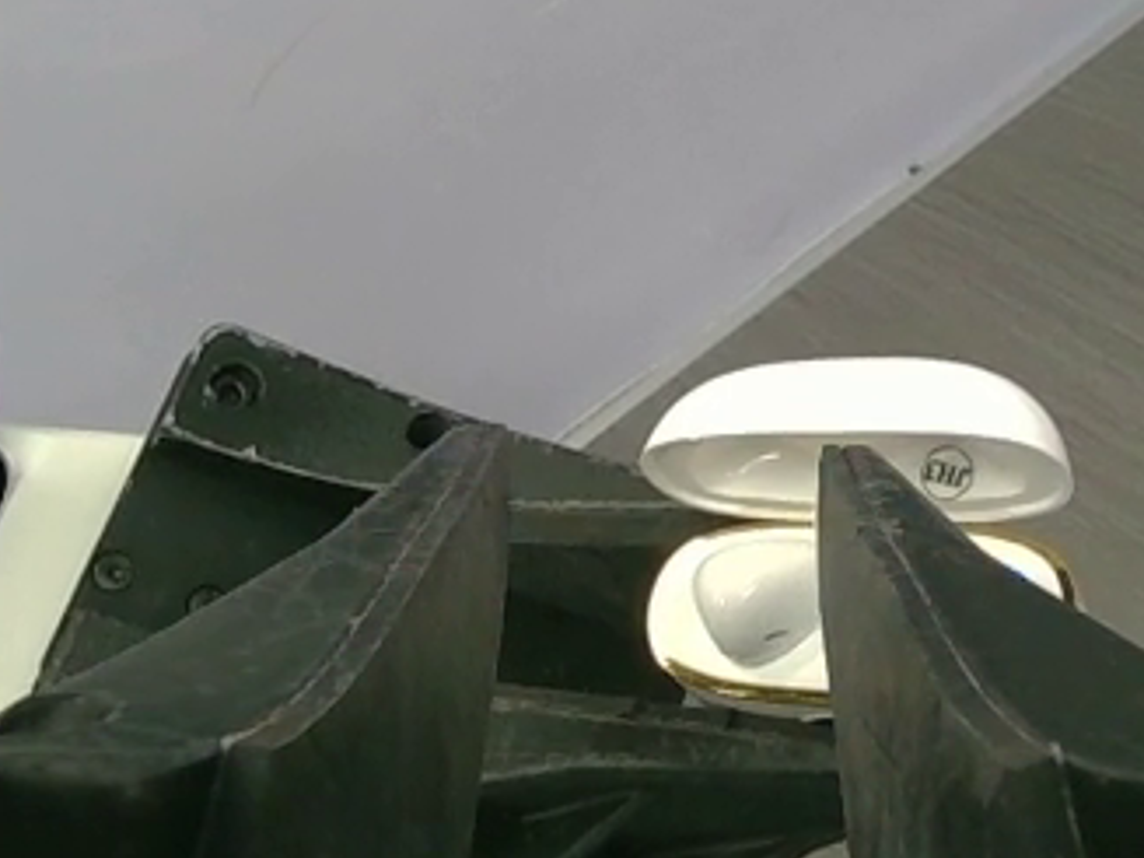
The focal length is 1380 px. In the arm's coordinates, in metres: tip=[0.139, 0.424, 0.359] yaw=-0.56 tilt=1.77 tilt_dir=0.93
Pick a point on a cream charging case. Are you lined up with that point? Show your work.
Cream charging case: at (732, 618)
Where the gripper would land if lowered vertically: (742, 633)
Offset right in the picture ≈ -0.002 m
Offset up in the picture ≈ 0.003 m
Picture right, in the arm's axes = (cos(yaw), sin(yaw)) = (cos(-0.56), sin(-0.56)) = (0.847, -0.531)
Picture up, in the arm's axes = (-sin(yaw), cos(yaw)) = (0.531, 0.847)
Move = offset right · picture right + offset up · picture up = -0.002 · (0.847, -0.531) + 0.003 · (0.531, 0.847) = (0.000, 0.004) m
Target = tip + move = (0.139, 0.424) + (0.000, 0.004) = (0.139, 0.428) m
Distance to move = √(0.000² + 0.004²) = 0.004 m
Lined up (within 0.02 m)? 0.004 < 0.02, so yes
